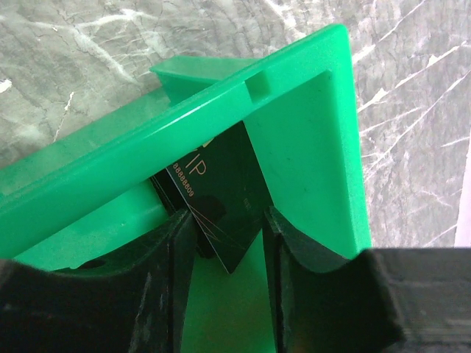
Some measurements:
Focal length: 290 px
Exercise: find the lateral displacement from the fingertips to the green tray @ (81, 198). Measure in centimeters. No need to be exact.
left by 3 centimetres
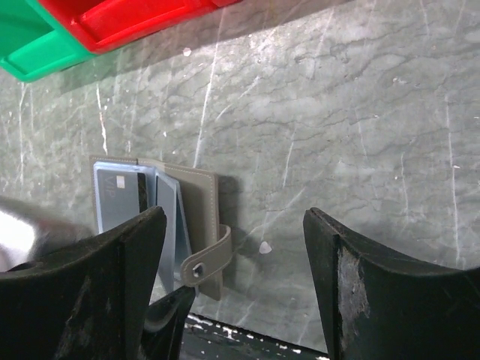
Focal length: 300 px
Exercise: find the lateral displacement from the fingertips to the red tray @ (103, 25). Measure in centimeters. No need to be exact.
left by 10 centimetres
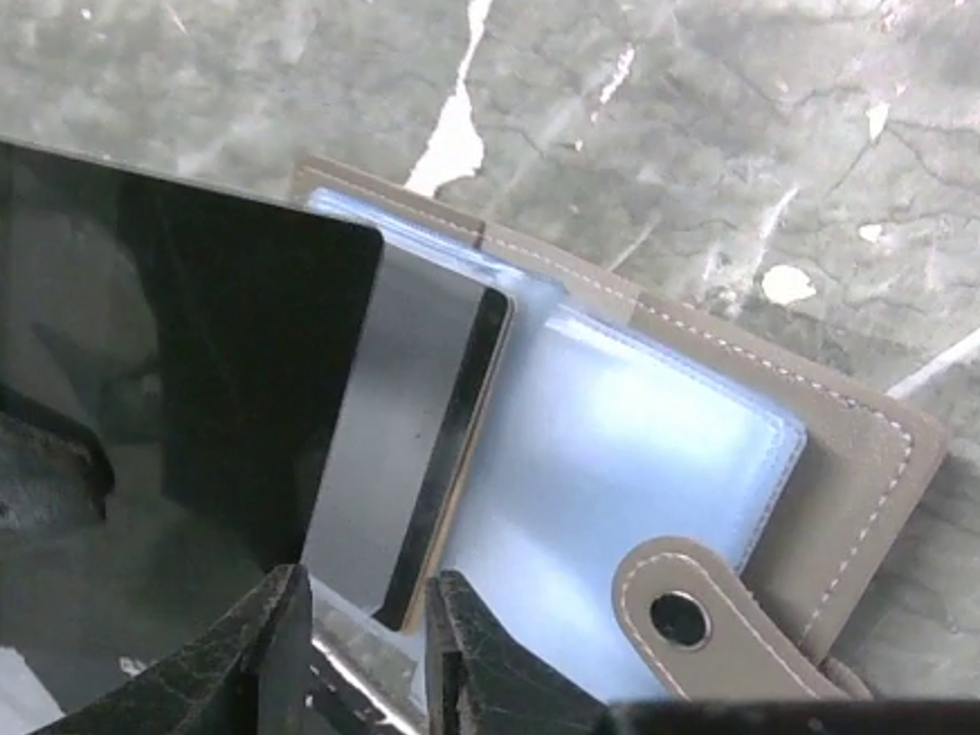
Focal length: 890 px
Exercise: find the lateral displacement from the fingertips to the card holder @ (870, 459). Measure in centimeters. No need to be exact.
right by 8 centimetres
